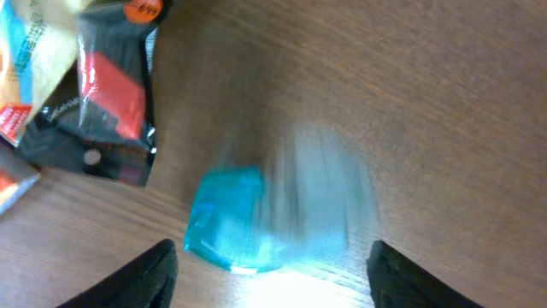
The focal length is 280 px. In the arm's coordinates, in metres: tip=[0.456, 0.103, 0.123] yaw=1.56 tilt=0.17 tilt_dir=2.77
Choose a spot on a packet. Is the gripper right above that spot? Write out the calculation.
Packet: at (37, 20)
Going straight down, the gripper lands at: (262, 153)
Offset right in the image ~ -0.121 m
Offset up in the image ~ 0.087 m
Image right, in the arm's axes = (cos(yaw), sin(yaw)) = (cos(1.56), sin(1.56)) = (0.011, 1.000)
Image up, in the arm's axes = (-sin(yaw), cos(yaw)) = (-1.000, 0.011)
Move = offset right * image right + offset up * image up = -0.121 * (0.011, 1.000) + 0.087 * (-1.000, 0.011) = (-0.088, -0.120) m
Goal = tip + move = (0.456, 0.103) + (-0.088, -0.120) = (0.368, -0.017) m
Length of the move = sqrt((-0.088)**2 + (-0.120)**2) = 0.149 m
Lined up (within 0.02 m)? 0.149 >= 0.02, so no
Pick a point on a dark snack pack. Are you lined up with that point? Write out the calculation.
Dark snack pack: at (90, 136)
Going straight down, the gripper lands at: (262, 153)
Offset right in the image ~ -0.118 m
Offset up in the image ~ 0.019 m
Image right, in the arm's axes = (cos(yaw), sin(yaw)) = (cos(1.56), sin(1.56)) = (0.011, 1.000)
Image up, in the arm's axes = (-sin(yaw), cos(yaw)) = (-1.000, 0.011)
Move = offset right * image right + offset up * image up = -0.118 * (0.011, 1.000) + 0.019 * (-1.000, 0.011) = (-0.020, -0.118) m
Goal = tip + move = (0.456, 0.103) + (-0.020, -0.118) = (0.436, -0.015) m
Length of the move = sqrt((-0.020)**2 + (-0.118)**2) = 0.120 m
Lined up (within 0.02 m)? 0.120 >= 0.02, so no
